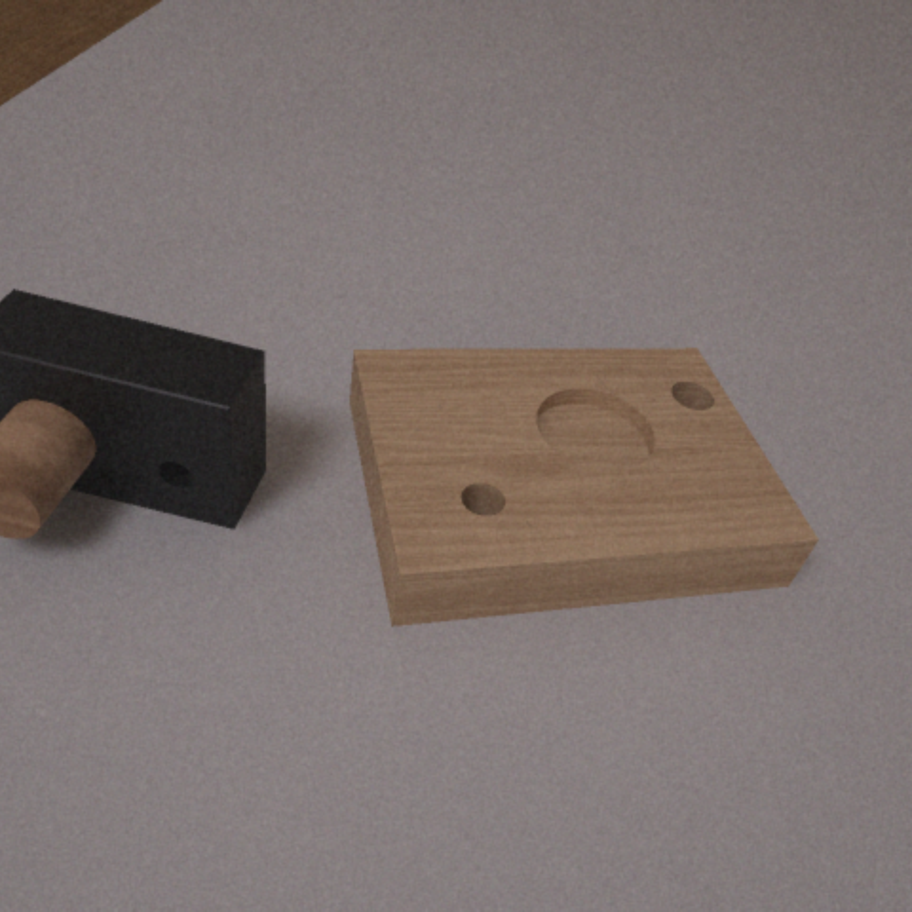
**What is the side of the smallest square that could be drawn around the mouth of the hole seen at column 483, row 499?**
about 11 mm

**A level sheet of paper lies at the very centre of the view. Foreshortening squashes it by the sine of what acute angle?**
about 43°

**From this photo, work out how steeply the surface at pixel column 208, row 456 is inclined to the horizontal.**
about 90°

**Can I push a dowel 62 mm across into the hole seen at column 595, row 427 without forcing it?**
no

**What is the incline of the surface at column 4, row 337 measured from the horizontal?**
about 0°

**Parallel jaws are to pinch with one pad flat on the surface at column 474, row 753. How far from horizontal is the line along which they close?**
about 90°

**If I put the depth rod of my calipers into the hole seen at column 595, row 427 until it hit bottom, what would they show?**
about 6 mm

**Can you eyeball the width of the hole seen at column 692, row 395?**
about 14 mm

